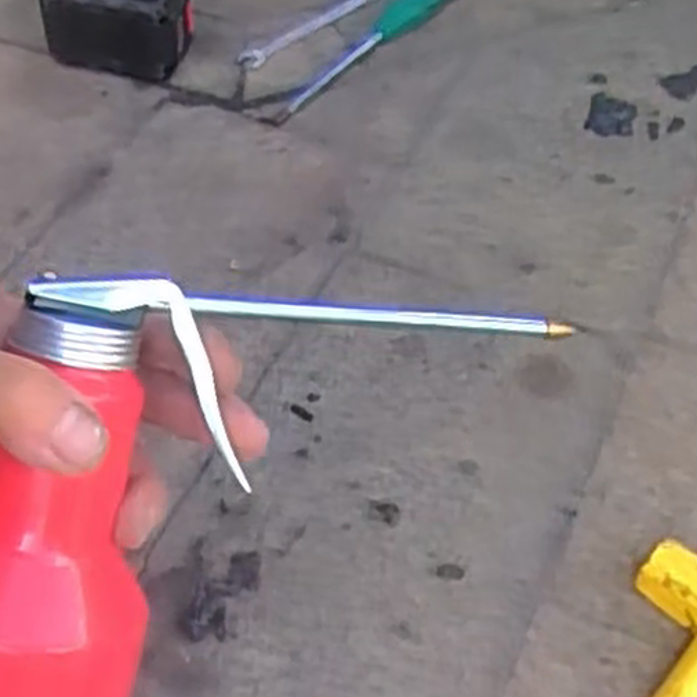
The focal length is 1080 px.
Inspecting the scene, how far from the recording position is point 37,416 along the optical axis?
294mm

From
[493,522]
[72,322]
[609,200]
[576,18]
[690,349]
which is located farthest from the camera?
[576,18]

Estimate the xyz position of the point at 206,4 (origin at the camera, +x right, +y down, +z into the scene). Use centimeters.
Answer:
(-12.5, -30.2, 91.9)

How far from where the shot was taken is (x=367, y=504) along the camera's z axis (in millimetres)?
626

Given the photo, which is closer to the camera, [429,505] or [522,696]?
[522,696]

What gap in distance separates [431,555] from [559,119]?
1.243 feet

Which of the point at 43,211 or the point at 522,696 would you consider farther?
the point at 43,211

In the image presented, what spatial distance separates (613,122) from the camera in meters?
0.809

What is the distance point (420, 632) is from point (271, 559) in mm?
90

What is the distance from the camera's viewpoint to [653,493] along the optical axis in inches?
24.84

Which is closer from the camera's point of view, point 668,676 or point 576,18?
point 668,676

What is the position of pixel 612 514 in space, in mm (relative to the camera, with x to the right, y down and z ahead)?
(146, 91, 623)

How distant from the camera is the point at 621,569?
605 mm

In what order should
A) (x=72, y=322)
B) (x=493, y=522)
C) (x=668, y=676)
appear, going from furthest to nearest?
1. (x=493, y=522)
2. (x=668, y=676)
3. (x=72, y=322)

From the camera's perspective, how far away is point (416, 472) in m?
0.639

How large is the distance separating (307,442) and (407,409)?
0.214 ft

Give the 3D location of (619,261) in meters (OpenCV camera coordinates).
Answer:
(0.180, -0.059, 0.730)

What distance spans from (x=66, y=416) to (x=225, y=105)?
0.585m

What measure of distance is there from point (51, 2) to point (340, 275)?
332 mm

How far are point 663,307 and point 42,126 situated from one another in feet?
1.552

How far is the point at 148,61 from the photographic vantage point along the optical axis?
32.55 inches

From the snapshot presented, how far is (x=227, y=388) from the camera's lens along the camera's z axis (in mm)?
345

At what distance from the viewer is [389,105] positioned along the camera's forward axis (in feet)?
2.760
